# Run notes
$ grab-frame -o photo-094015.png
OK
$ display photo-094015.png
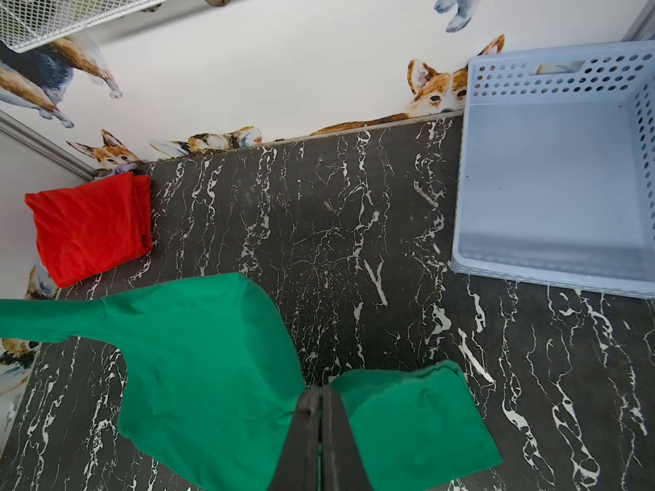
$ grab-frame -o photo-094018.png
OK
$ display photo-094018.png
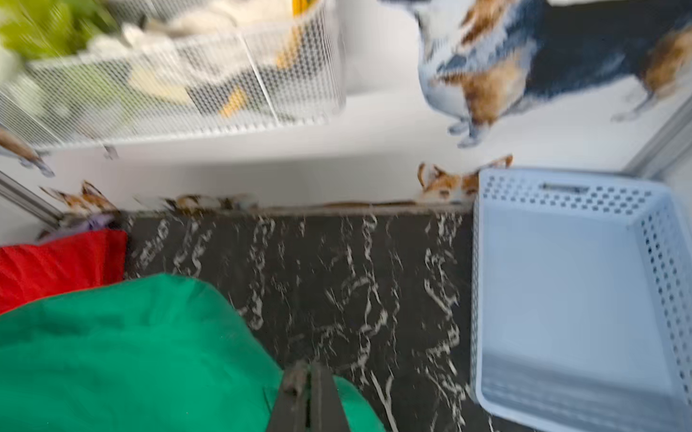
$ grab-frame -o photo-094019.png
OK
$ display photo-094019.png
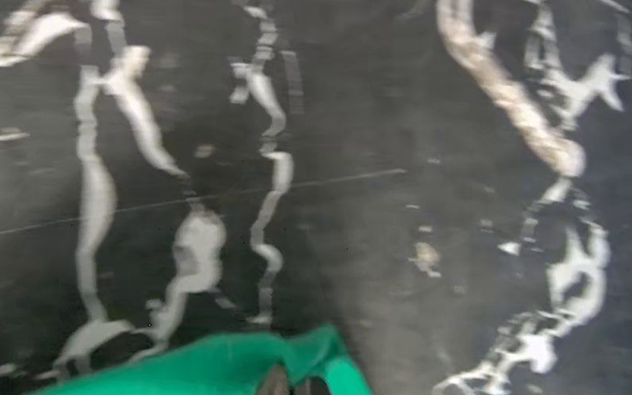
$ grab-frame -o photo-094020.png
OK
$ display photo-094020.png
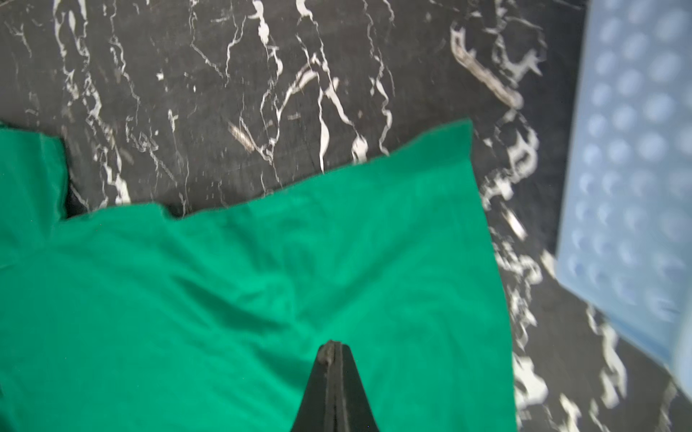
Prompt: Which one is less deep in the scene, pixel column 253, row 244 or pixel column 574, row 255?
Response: Pixel column 574, row 255 is closer.

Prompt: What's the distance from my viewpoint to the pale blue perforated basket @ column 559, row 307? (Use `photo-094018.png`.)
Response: Its depth is about 52.7 centimetres.

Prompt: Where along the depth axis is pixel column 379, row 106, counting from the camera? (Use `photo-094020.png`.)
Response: 17.1 centimetres, roughly.

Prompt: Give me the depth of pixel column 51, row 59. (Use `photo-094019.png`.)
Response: Depth: 12.4 centimetres.

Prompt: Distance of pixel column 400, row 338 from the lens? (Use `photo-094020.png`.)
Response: That's 18.7 centimetres.

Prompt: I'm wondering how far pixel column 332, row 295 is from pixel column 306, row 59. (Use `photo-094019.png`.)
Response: Roughly 6.0 centimetres.

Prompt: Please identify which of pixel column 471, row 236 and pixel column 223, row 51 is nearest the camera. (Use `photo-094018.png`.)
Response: Pixel column 223, row 51 sits closer.

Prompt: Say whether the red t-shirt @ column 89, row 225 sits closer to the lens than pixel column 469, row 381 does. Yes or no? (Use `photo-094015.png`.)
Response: no

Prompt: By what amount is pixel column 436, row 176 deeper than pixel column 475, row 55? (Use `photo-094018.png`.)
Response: It's 18.9 centimetres farther away.

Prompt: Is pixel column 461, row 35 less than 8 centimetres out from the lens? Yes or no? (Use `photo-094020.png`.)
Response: no

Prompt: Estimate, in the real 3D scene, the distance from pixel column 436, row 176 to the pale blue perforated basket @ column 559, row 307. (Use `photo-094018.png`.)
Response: Estimated: 26.1 centimetres.

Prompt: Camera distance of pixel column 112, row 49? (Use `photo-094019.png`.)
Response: 12.5 centimetres.

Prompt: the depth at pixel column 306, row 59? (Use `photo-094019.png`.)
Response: I'd say 13.2 centimetres.

